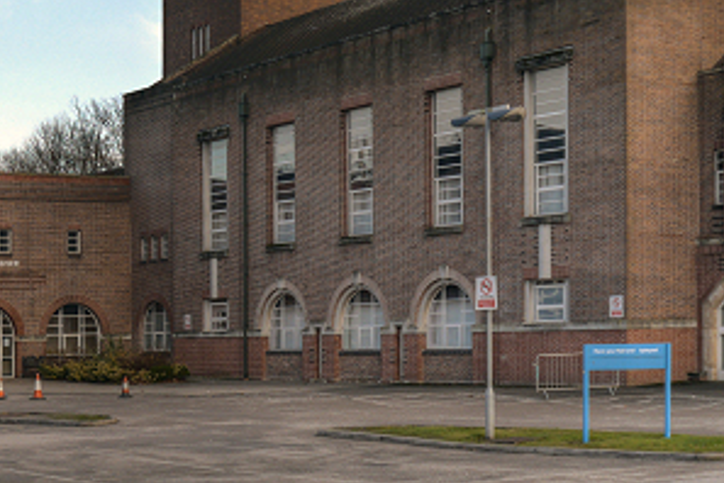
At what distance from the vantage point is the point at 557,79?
40.7 metres

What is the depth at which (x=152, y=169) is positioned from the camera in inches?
2272

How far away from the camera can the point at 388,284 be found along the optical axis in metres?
45.9

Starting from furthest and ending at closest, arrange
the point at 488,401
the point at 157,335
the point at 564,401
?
the point at 157,335 → the point at 564,401 → the point at 488,401

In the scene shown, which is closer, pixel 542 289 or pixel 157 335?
pixel 542 289

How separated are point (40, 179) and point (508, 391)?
24382 millimetres

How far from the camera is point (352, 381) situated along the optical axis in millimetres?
47308

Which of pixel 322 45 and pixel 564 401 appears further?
pixel 322 45

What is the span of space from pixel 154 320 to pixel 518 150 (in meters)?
20.8

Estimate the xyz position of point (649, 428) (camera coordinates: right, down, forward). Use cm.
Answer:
(493, 322, 2538)

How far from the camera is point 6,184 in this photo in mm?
54165

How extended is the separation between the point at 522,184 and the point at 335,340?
10.0 m

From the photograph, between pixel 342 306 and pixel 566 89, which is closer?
pixel 566 89

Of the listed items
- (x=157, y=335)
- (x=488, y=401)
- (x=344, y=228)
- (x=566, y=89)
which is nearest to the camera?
(x=488, y=401)

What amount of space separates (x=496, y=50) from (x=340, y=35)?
9.84 metres

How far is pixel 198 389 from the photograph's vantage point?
146 feet

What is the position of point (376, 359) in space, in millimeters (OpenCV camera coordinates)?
(450, 3829, 46537)

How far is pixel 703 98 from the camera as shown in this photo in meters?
40.1

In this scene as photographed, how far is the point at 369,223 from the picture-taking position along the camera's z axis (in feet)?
155

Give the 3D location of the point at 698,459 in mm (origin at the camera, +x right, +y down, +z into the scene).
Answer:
(4540, 2965, 20065)

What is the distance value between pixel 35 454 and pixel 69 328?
35.3 meters

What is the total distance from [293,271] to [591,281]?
13.9 meters

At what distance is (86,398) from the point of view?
39540 mm
